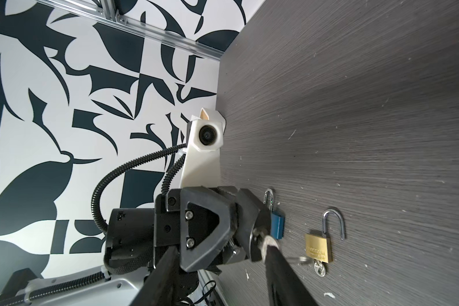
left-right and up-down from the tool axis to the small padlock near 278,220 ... 96mm to the right, then 163mm down.
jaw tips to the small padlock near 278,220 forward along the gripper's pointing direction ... 174mm.
